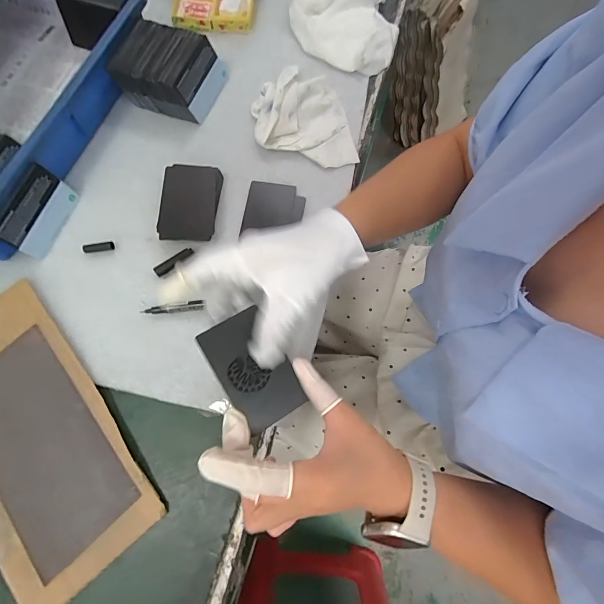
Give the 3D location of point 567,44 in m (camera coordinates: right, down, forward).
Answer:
(0.198, -0.191, 0.251)

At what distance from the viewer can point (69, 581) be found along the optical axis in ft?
0.924

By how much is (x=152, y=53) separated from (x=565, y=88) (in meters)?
0.408

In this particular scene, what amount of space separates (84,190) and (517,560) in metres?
0.540

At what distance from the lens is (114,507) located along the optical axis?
0.967 ft

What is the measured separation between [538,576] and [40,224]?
0.544m

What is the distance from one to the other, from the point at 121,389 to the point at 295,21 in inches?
19.79

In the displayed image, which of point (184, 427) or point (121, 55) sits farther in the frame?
point (121, 55)

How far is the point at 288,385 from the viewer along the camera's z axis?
262mm

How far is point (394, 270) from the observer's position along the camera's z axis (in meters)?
0.527

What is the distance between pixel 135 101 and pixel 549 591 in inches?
24.59

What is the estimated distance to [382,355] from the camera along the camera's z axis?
0.466 metres

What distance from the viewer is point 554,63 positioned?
0.253 metres

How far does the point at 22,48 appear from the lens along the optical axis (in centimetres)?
45.2

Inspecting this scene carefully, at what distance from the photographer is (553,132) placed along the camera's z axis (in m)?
0.224

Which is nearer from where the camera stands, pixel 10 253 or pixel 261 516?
pixel 261 516

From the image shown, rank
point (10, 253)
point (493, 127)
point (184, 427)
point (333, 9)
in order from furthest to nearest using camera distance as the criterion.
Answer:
point (333, 9)
point (10, 253)
point (184, 427)
point (493, 127)

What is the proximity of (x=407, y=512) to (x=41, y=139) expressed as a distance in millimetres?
482

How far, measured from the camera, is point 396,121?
4.084ft

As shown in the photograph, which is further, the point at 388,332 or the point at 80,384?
the point at 388,332

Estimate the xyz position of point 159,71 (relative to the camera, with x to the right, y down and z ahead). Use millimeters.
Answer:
(-160, -259, 379)

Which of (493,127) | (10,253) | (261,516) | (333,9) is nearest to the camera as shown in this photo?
(261,516)

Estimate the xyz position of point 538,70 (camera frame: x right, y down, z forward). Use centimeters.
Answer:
(18.4, -18.1, 26.3)
